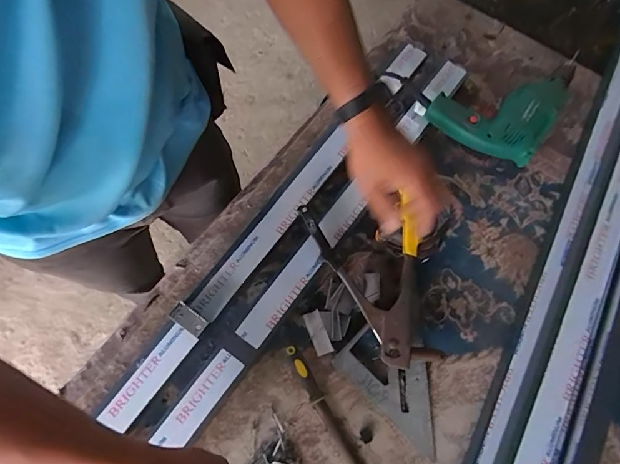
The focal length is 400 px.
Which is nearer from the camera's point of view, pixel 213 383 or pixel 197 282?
pixel 213 383

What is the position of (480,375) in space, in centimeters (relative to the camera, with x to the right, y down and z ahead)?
(23.3, 19.7, 53.4)

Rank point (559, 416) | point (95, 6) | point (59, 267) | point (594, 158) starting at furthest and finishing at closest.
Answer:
1. point (594, 158)
2. point (59, 267)
3. point (559, 416)
4. point (95, 6)

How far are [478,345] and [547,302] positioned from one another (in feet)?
0.357

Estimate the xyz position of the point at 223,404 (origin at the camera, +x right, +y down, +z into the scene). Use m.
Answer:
(-0.113, 0.228, 0.521)

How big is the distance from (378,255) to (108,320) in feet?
3.504

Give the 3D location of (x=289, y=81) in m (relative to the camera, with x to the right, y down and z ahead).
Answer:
(-0.084, -0.620, 1.670)

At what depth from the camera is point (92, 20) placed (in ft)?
0.886

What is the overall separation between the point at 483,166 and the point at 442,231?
0.137 metres

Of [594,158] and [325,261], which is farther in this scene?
[594,158]

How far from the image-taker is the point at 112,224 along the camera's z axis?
1.711 feet

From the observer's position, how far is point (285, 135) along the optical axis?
5.223 feet

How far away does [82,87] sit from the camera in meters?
0.305

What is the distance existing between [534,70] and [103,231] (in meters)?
0.738

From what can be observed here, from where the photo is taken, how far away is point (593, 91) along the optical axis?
0.680m

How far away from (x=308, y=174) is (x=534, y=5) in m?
0.591

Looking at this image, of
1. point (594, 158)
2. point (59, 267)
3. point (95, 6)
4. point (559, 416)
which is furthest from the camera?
point (594, 158)

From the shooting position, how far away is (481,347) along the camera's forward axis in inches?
21.43

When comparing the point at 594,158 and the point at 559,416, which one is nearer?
the point at 559,416

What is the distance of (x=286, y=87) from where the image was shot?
1670mm

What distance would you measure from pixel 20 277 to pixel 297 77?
1250mm

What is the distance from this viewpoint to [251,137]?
1.466 metres

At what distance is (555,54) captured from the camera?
27.69 inches
